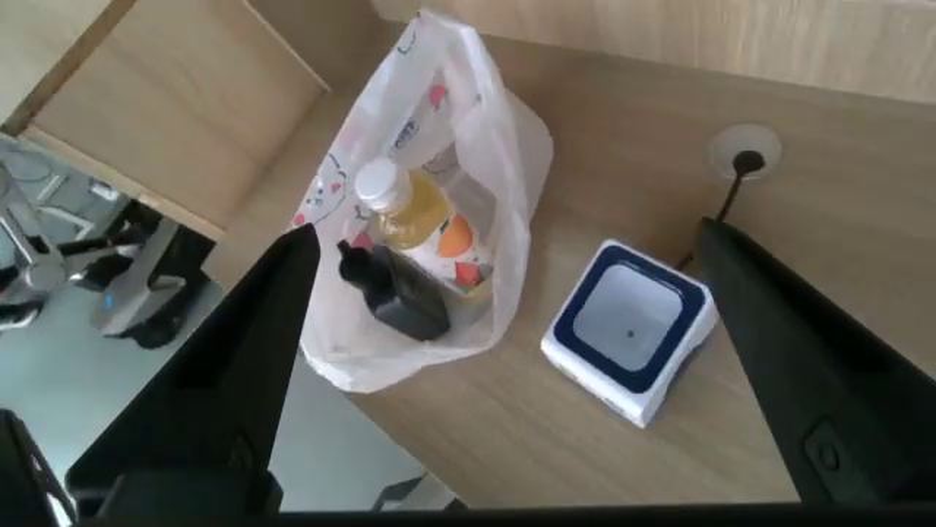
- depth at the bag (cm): 51.1
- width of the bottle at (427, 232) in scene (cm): 6.1
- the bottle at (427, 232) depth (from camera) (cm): 39.0
